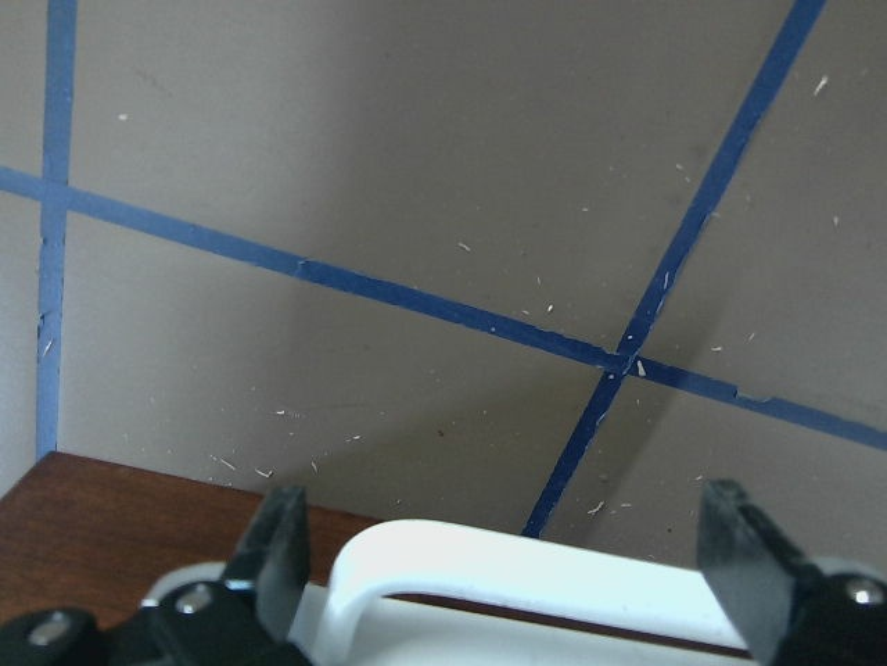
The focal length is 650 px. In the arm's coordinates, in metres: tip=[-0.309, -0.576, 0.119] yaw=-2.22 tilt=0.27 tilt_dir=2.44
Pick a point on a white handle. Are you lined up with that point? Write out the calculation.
White handle: pixel (456, 562)
Going straight down, the gripper lands at: (491, 290)
Offset right in the image ≈ -0.011 m
Offset up in the image ≈ -0.012 m
Image right, in the arm's axes = (cos(yaw), sin(yaw)) = (cos(-2.22), sin(-2.22)) = (-0.605, -0.797)
Image up, in the arm's axes = (-sin(yaw), cos(yaw)) = (0.797, -0.605)
Move = offset right * image right + offset up * image up = -0.011 * (-0.605, -0.797) + (-0.012) * (0.797, -0.605) = (-0.003, 0.016) m
Goal = tip + move = (-0.309, -0.576) + (-0.003, 0.016) = (-0.312, -0.560) m
Length of the move = sqrt((-0.003)^2 + 0.016^2) = 0.016 m
Lined up (within 0.02 m)? 0.016 < 0.02, so yes
